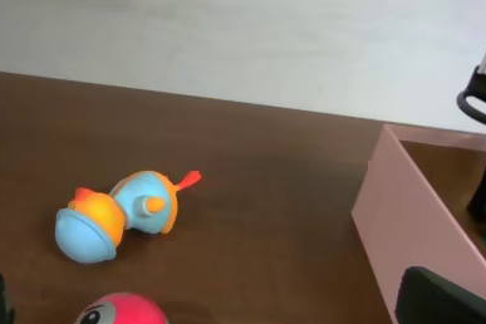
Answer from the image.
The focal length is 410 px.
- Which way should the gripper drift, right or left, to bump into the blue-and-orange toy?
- Left
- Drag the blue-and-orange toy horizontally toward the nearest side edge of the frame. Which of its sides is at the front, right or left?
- Left
